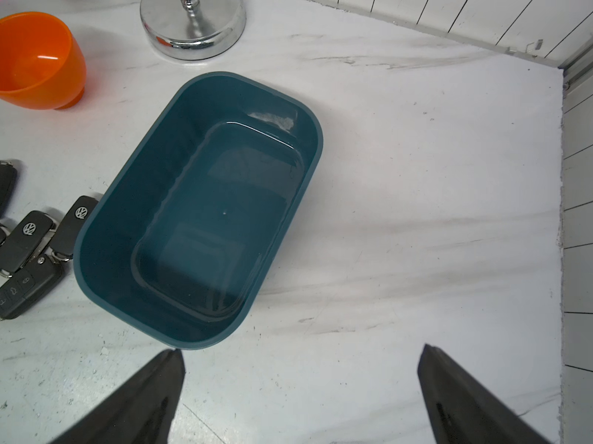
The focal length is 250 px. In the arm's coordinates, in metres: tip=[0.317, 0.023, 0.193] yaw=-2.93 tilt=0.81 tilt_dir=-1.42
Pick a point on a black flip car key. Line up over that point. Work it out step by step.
Black flip car key: pixel (35, 279)
Where the gripper would land: (287, 333)
Error right in the image ≈ -0.262 m
Error up in the image ≈ 0.046 m
Image right, in the arm's axes = (cos(yaw), sin(yaw)) = (cos(-2.93), sin(-2.93)) = (-0.978, -0.210)
Image up, in the arm's axes = (-sin(yaw), cos(yaw)) = (0.210, -0.978)
Move = error right * image right + error up * image up = -0.262 * (-0.978, -0.210) + 0.046 * (0.210, -0.978) = (0.266, 0.010) m
Target = tip + move = (0.317, 0.023) + (0.266, 0.010) = (0.583, 0.033) m
Length of the move = sqrt(0.266^2 + 0.010^2) = 0.266 m
Lined up to begin with (within 0.02 m)? 0.266 >= 0.02, so no
